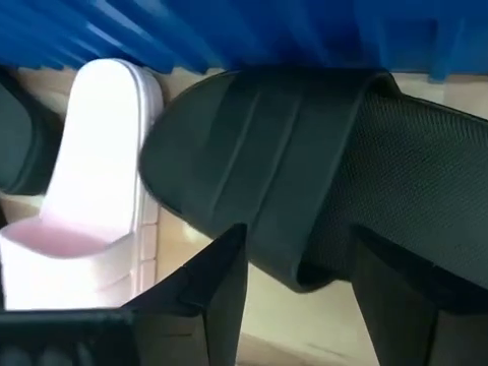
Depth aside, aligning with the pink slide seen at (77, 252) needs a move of 13 cm left and 6 cm down.
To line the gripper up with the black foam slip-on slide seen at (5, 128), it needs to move 24 cm left.
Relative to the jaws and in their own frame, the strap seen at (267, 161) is 1 cm left, 1 cm up and 5 cm forward.
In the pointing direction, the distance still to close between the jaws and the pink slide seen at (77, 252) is 8 cm.
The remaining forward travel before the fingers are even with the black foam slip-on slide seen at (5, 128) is 19 cm.
